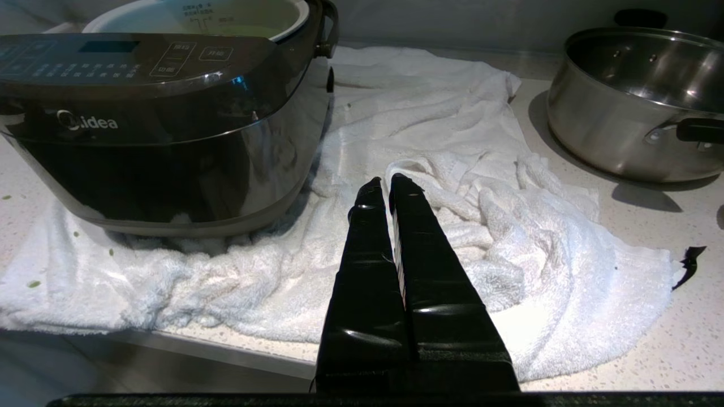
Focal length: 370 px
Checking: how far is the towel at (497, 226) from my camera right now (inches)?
14.0
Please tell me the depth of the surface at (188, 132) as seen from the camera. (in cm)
25.1
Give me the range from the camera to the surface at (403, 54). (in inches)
25.9
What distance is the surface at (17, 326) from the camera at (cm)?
34.1
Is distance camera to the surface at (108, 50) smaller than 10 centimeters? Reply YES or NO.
NO.
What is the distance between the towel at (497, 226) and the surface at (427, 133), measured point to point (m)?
0.203
